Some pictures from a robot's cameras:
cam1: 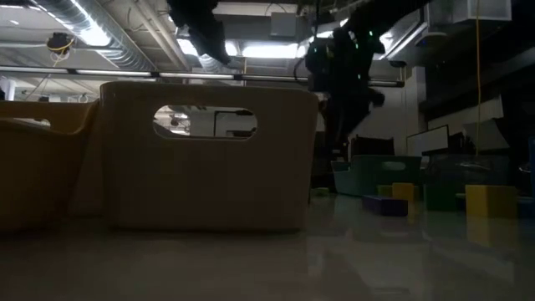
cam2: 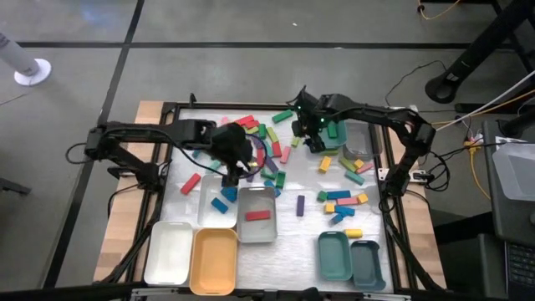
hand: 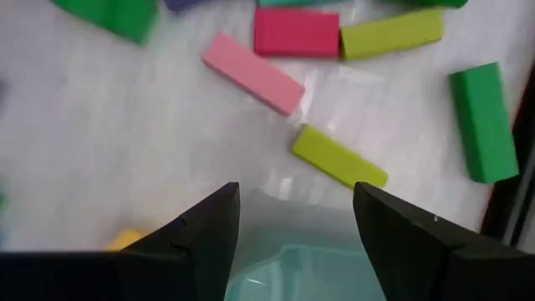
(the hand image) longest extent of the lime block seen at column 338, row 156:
2.9 inches
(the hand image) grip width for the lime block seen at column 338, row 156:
0.9 inches
